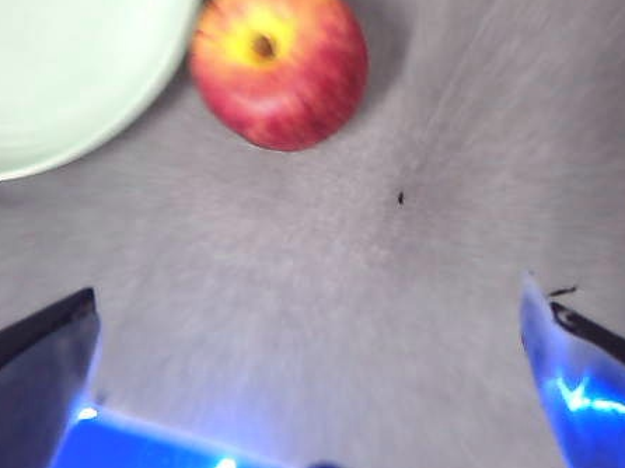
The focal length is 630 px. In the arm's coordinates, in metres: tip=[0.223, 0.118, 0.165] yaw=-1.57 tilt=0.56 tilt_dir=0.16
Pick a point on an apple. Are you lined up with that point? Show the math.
Apple: at (279, 56)
Spot straight below the gripper: (344, 303)
Offset right in the picture ≈ -0.023 m
Offset up in the picture ≈ 0.091 m
Picture right, in the arm's axes = (cos(yaw), sin(yaw)) = (cos(-1.57), sin(-1.57)) = (0.001, -1.000)
Picture up, in the arm's axes = (-sin(yaw), cos(yaw)) = (1.000, 0.001)
Move = offset right × picture right + offset up × picture up = -0.023 × (0.001, -1.000) + 0.091 × (1.000, 0.001) = (0.091, 0.023) m
Goal = tip + move = (0.223, 0.118) + (0.091, 0.023) = (0.314, 0.141) m
Distance to move = √(0.091² + 0.023²) = 0.094 m
Lined up (within 0.02 m)? 0.094 ≥ 0.02, so no
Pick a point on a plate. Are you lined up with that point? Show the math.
Plate: at (11, 6)
Spot straight below the gripper: (344, 303)
Offset right in the picture ≈ -0.165 m
Offset up in the picture ≈ 0.141 m
Picture right, in the arm's axes = (cos(yaw), sin(yaw)) = (cos(-1.57), sin(-1.57)) = (0.001, -1.000)
Picture up, in the arm's axes = (-sin(yaw), cos(yaw)) = (1.000, 0.001)
Move = offset right × picture right + offset up × picture up = -0.165 × (0.001, -1.000) + 0.141 × (1.000, 0.001) = (0.141, 0.165) m
Goal = tip + move = (0.223, 0.118) + (0.141, 0.165) = (0.364, 0.283) m
Distance to move = √(0.141² + 0.165²) = 0.217 m
Lined up (within 0.02 m)? 0.217 ≥ 0.02, so no
